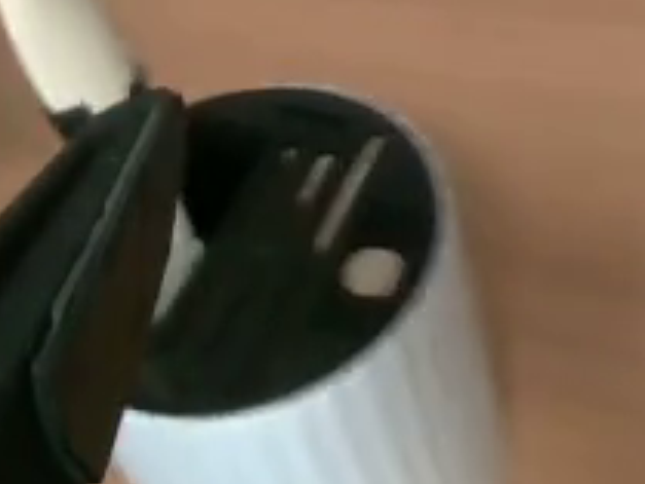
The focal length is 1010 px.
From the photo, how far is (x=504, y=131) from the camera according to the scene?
2.219 ft

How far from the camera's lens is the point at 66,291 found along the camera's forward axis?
97 mm

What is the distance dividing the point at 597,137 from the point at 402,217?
327 millimetres

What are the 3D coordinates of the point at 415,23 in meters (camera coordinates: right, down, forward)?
(0.071, -0.169, 0.771)

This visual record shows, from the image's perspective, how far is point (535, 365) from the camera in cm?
55.3

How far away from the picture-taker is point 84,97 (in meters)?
0.316

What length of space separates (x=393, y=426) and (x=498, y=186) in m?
0.310

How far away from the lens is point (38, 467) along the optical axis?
92mm

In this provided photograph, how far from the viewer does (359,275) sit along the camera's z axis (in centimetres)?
36.0

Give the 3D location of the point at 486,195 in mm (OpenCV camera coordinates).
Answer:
(104, -29, 640)

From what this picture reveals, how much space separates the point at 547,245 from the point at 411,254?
26.4 centimetres

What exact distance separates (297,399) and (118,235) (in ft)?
0.762

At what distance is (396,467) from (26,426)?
11.95 inches

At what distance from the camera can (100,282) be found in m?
0.102

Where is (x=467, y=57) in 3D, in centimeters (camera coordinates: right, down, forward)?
(10.7, -13.6, 73.4)

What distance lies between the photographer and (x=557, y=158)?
65.0 cm

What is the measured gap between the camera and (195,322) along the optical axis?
36.1cm
